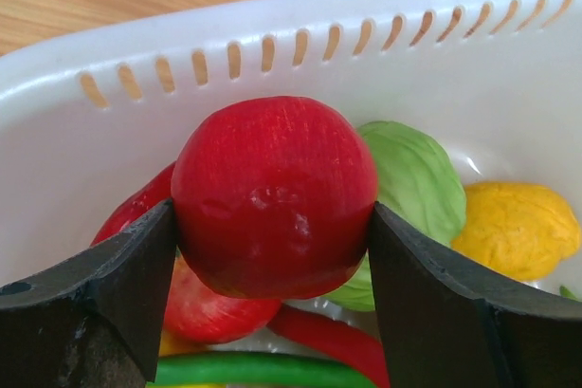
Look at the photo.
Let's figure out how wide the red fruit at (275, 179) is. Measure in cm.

6.5

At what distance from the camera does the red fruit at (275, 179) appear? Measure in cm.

11.9

